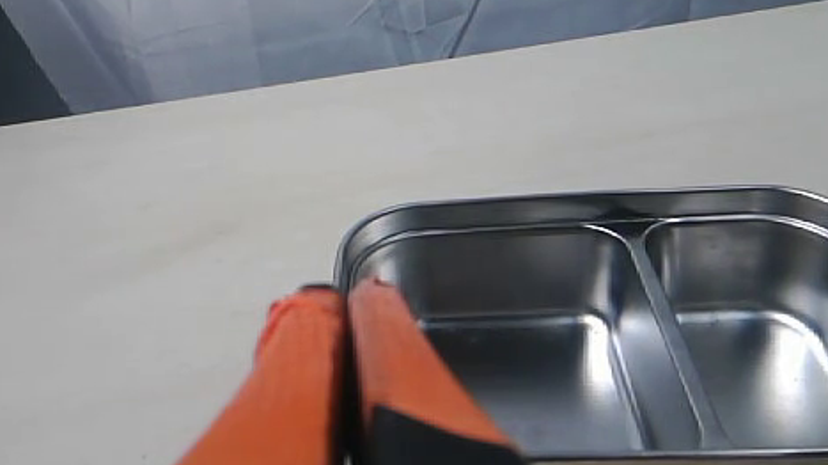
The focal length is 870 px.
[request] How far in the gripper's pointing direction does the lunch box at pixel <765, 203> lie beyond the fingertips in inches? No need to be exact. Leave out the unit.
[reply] 10
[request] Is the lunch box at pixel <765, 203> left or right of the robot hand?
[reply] right
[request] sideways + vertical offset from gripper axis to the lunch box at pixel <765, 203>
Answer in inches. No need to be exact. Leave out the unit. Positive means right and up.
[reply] [7, -4]
